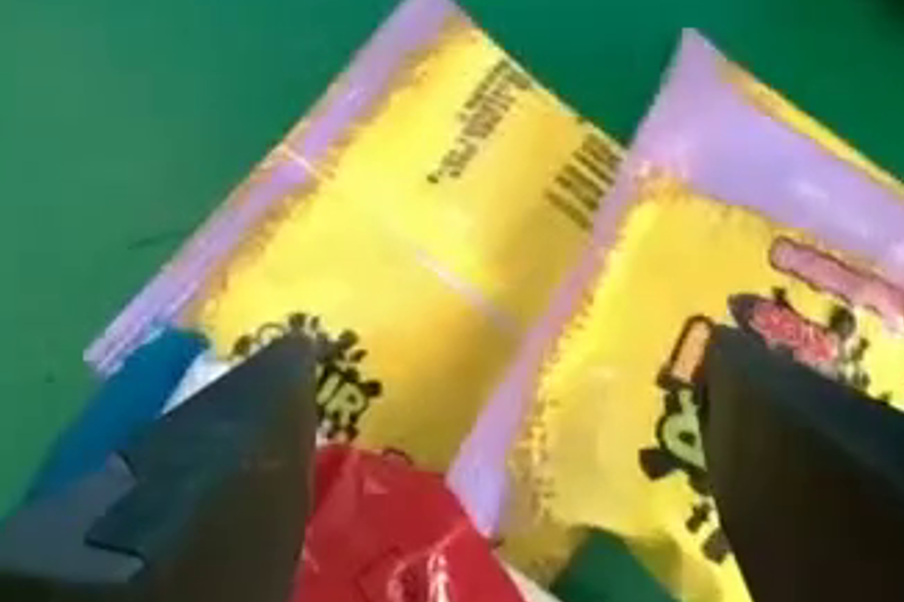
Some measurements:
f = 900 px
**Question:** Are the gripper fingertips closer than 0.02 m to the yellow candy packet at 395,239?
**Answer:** No.

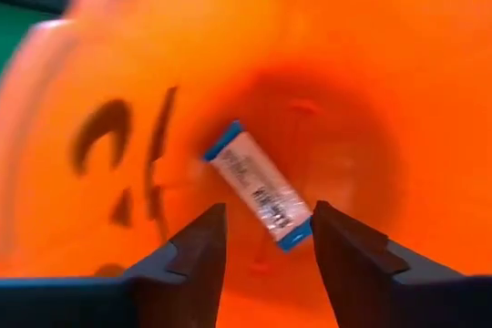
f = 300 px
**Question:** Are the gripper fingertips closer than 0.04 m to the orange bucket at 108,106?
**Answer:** No.

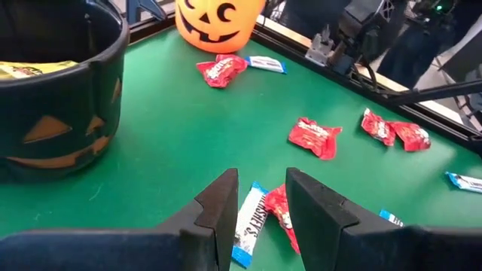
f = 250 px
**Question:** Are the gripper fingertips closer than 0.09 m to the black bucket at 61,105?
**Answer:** No.

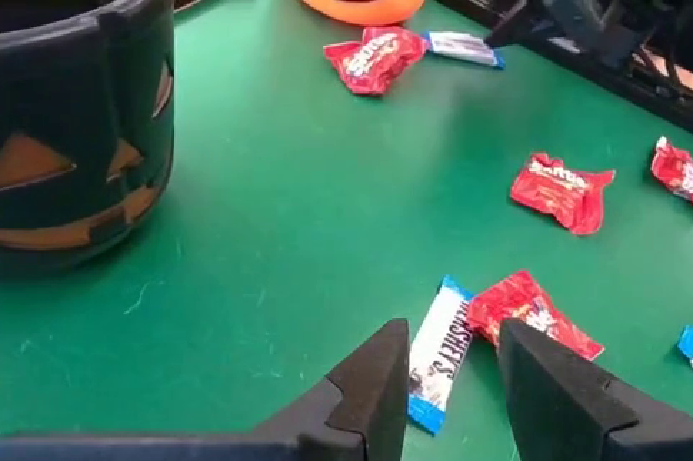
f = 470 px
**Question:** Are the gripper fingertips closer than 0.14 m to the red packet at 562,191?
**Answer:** No.

